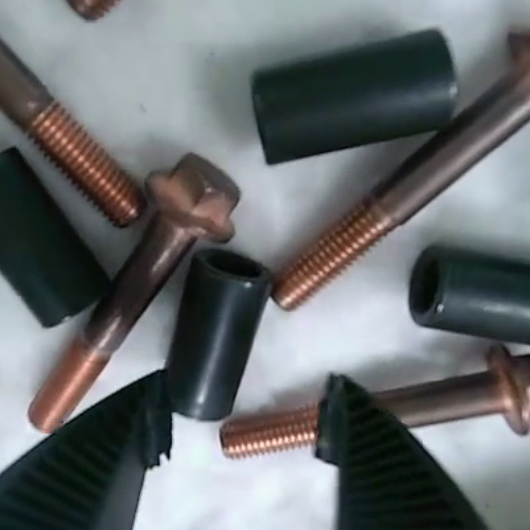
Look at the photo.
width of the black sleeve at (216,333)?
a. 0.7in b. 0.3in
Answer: a.
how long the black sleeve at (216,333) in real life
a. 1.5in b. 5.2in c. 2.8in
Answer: a.
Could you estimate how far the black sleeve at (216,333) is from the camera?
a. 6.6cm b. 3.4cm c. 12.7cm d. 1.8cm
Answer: c.
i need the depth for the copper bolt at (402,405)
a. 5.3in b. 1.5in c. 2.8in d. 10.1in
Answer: a.
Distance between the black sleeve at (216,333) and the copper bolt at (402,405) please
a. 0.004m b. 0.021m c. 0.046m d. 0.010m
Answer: c.
